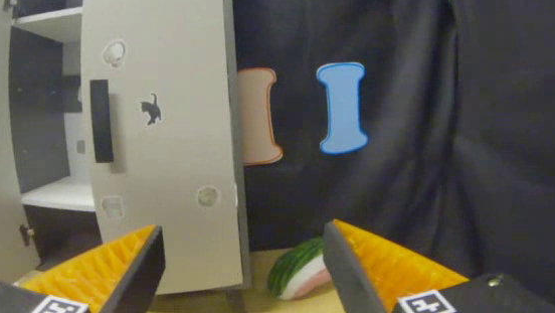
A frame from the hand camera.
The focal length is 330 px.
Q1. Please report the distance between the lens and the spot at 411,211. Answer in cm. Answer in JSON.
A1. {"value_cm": 112.4}

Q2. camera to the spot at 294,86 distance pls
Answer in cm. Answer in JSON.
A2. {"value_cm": 96.2}

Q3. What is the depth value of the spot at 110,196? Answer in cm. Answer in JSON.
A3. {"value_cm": 53.4}

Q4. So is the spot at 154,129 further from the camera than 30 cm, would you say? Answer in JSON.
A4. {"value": true}

